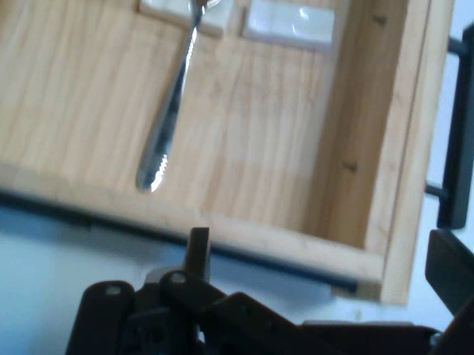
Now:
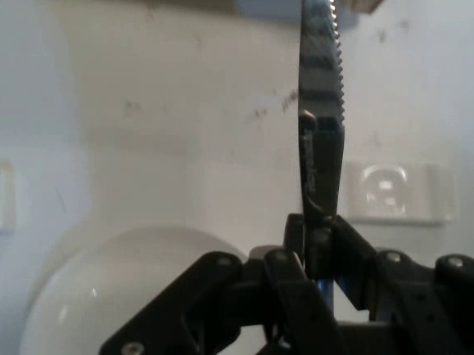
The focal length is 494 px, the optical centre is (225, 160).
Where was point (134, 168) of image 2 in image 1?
out of view
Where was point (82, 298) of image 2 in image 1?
out of view
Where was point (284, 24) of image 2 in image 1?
[265, 295]
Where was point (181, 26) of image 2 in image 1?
hidden
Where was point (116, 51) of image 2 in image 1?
hidden
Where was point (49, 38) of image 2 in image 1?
[35, 291]
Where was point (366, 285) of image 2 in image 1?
on the gripper
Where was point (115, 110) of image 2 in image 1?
out of view
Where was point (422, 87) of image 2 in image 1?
out of view
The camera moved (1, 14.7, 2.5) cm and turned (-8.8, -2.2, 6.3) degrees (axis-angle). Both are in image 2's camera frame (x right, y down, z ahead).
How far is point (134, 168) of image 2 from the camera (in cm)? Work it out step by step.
In image 1: out of view, so can't triangulate
Depth ≈ 36.7 cm
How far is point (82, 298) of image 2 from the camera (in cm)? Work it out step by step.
In image 1: out of view, so can't triangulate
Depth ≈ 34.6 cm
